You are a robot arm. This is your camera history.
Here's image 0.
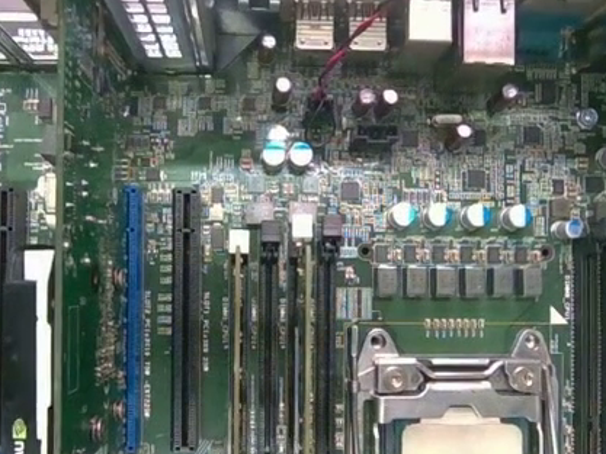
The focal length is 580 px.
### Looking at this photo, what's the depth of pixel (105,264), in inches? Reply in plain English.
Pixel (105,264) sits about 6.4 in away.

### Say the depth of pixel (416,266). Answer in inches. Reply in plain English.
It's 8.0 in away.

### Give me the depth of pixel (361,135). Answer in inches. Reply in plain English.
Close to 8.0 in.

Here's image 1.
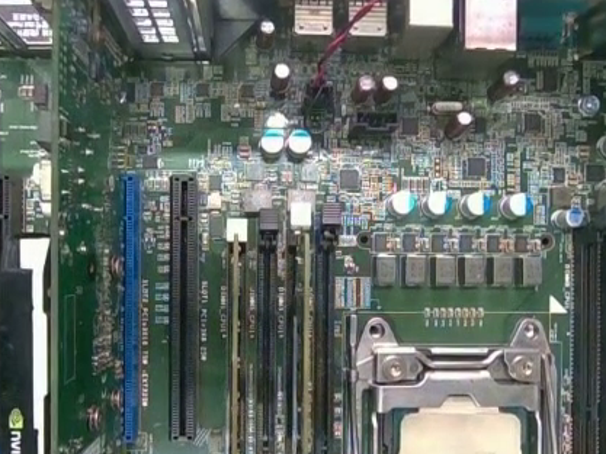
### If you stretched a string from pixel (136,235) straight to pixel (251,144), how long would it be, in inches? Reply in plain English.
I'd say 2.0 in.

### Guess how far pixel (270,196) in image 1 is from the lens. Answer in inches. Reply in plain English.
It's 7.8 in away.

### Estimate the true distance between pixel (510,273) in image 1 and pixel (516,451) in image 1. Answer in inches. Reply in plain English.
Close to 2.5 in.

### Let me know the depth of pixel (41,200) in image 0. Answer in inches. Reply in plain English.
I'd estimate 7.8 in.

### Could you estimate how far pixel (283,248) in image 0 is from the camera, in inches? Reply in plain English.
Pixel (283,248) in image 0 sits about 7.9 in away.

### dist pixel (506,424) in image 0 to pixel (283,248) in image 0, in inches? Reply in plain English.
Estimated: 3.9 in.

